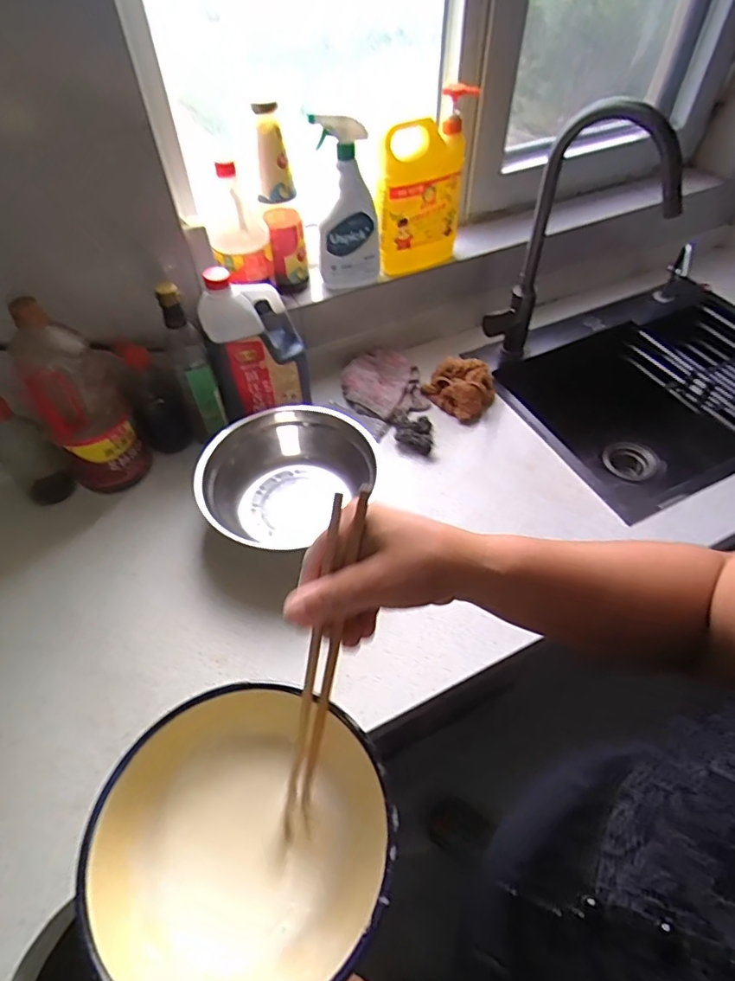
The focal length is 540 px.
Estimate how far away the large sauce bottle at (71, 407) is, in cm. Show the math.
Edge pixels: (13, 299), (134, 486)
Actual span ~ 31.3 cm
Span in the image = sqrt((134 - 13)**2 + (486 - 299)**2) = 223 px
Depth = focal length * actual span / span in the image = 540 * 31.3 / 223 = 75.8 cm
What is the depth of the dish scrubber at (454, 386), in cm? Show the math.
Edge pixels: (438, 365), (490, 407)
Actual span ~ 11.8 cm
Span in the image = sqrt((490 - 438)**2 + (407 - 365)**2) = 67 px
Depth = focal length * actual span / span in the image = 540 * 11.8 / 67 = 95.1 cm
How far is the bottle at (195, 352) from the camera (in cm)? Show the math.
Edge pixels: (164, 281), (214, 436)
Actual span ~ 24.7 cm
Span in the image = sqrt((214 - 164)**2 + (436 - 281)**2) = 163 px
Depth = focal length * actual span / span in the image = 540 * 24.7 / 163 = 81.8 cm
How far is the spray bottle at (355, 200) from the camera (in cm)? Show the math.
Edge pixels: (338, 116), (352, 288)
Actual span ~ 27.4 cm
Span in the image = sqrt((352 - 338)**2 + (288 - 116)**2) = 173 px
Depth = focal length * actual span / span in the image = 540 * 27.4 / 173 = 85.5 cm
